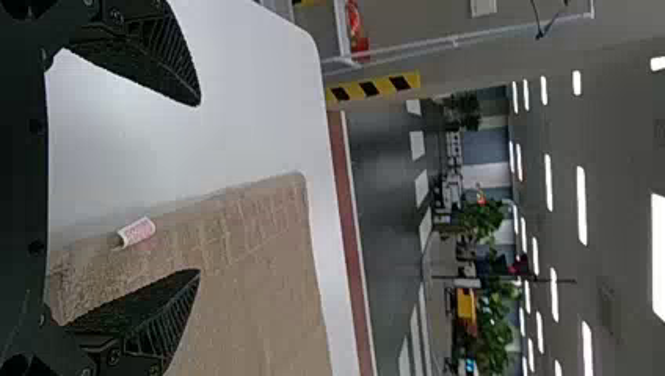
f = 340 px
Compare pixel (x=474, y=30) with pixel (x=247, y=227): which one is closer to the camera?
pixel (x=247, y=227)
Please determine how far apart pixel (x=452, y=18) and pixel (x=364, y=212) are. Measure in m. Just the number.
2.14
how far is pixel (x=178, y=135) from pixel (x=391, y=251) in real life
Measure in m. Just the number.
4.35
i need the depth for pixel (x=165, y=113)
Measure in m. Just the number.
0.29
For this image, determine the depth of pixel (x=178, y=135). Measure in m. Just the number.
0.30
